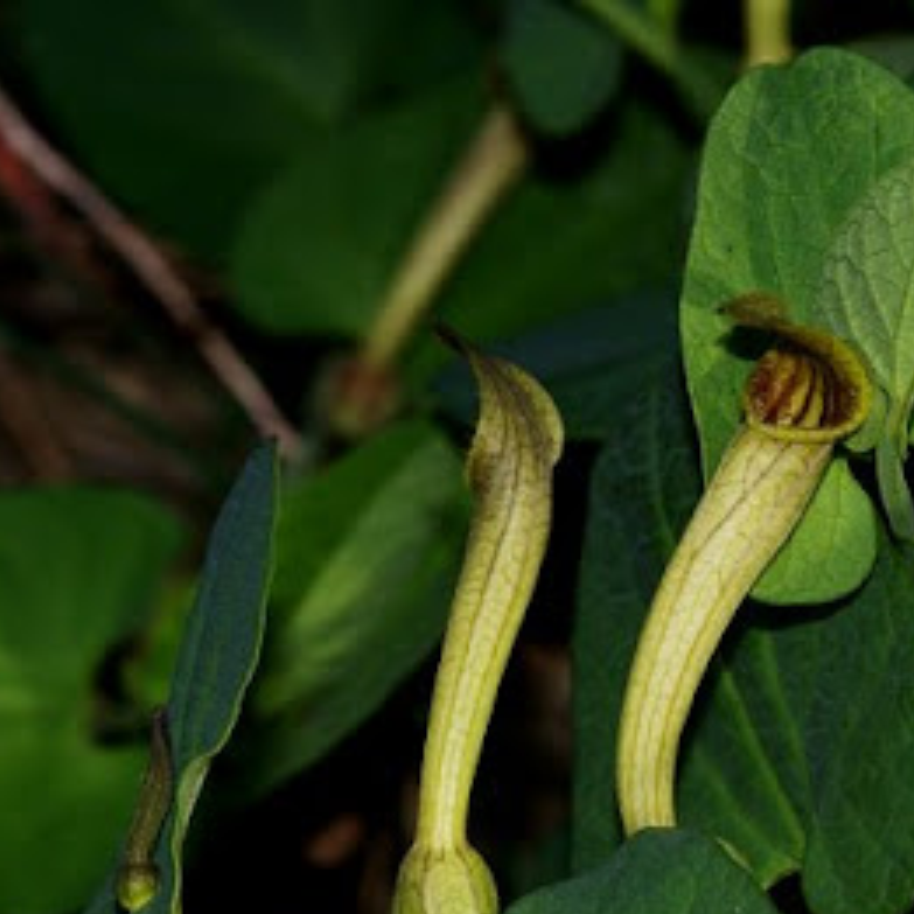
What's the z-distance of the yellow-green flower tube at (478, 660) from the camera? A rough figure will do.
0.24 meters
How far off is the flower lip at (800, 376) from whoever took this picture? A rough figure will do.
0.22 meters
